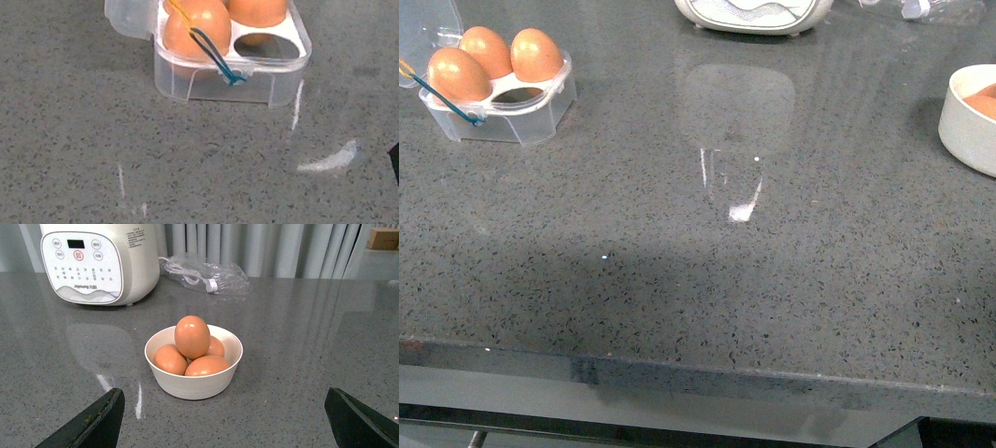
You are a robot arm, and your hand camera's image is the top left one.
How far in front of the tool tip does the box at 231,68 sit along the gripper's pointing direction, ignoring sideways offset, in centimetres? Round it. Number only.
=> 17
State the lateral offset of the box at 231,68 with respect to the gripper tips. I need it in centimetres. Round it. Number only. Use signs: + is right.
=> 4
